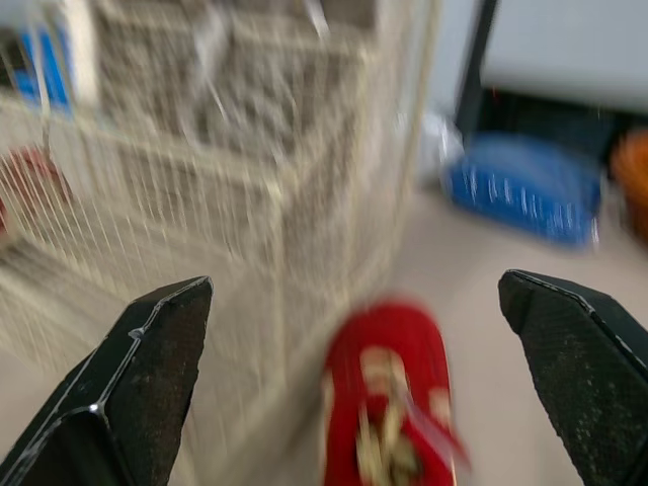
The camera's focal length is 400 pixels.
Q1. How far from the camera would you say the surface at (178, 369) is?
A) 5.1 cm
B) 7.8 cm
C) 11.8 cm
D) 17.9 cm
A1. B)

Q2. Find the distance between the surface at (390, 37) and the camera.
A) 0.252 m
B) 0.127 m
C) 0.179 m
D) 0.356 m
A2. C)

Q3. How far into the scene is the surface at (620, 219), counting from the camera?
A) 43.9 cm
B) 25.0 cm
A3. A)

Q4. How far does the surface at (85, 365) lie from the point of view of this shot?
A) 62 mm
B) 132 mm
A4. A)

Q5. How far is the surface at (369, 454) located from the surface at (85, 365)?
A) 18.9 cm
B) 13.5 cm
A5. B)

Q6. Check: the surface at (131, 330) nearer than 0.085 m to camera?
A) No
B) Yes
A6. B)

